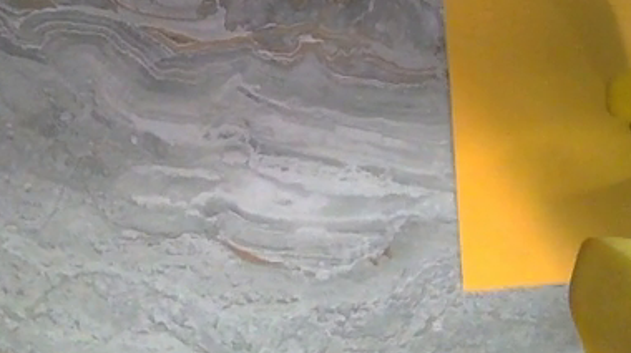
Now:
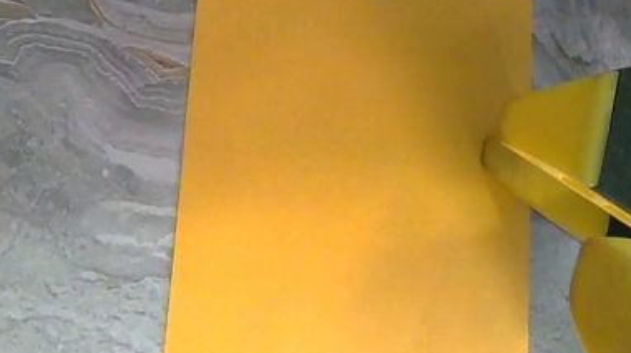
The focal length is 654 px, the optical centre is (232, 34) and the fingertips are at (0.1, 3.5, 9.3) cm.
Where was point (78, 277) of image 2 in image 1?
[120, 236]
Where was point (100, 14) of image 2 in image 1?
out of view
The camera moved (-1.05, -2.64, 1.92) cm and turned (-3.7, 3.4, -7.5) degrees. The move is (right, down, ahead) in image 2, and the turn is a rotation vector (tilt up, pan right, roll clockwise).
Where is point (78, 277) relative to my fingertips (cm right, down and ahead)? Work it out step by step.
Match in image 1: (120, 236)
Lens distortion: small
Without the rotation = (120, 236) rotated by (3.7, -3.4, 7.5) degrees = (59, 174)
Parallax in y = 174 - 277 = -103 px
Pixels from centre = 174 - 34 = 140 px
Depth = (focal length · move down - pixels from centre · move ahead) / parallax = (654 · (-2.64) - 140 · 1.92) / (-103) = (-1726.56 - 268.8) / (-103) = -1995.36 / (-103) = 19.4 cm
Right of the camera = (x - centre x) · depth / focal length = (78 - 232) · 19.4 / 654 = -4.6 cm
Down from the camera = (y - centre y) · depth / focal length = (277 - 34) · 19.4 / 654 = 7.2 cm
From the fingertips = (right, down, depth) - fingertips = (-4.6, 7.2, 19.4) - (0.1, 3.5, 9.3) = (-4.7, 3.7, 10.1) cm
If I closed now, would that point be between the fingertips? no
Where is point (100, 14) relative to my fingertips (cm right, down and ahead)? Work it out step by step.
Match in image 1: out of view, so can't triangulate
Depth ≈ 20.3 cm
Right of the camera = (x - centre x) · depth / focal length = (100 - 232) · 20.3 / 654 = -4.1 cm
Down from the camera = (y - centre y) · depth / focal length = (14 - 34) · 20.3 / 654 = -0.6 cm
From the fingertips = (right, down, depth) - fingertips = (-4.1, -0.6, 20.3) - (0.1, 3.5, 9.3) = (-4.2, -4.1, 11.0) cm
If I closed now, would that point be between the fingertips? no
